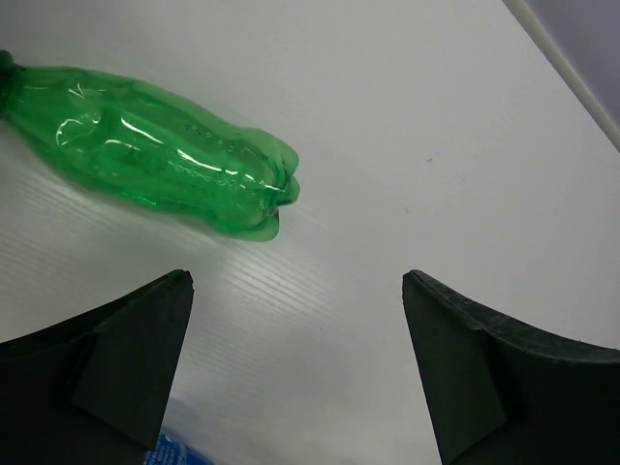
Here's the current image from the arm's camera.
| remaining stroke from the fingertips to the bottle @ column 123, row 138 | 6.0 cm |
| L/R offset from the gripper to the bottle @ column 123, row 138 | Left: 7.9 cm |
| the blue label @ column 167, row 446 offset from gripper (L/R) | Left: 6.9 cm |
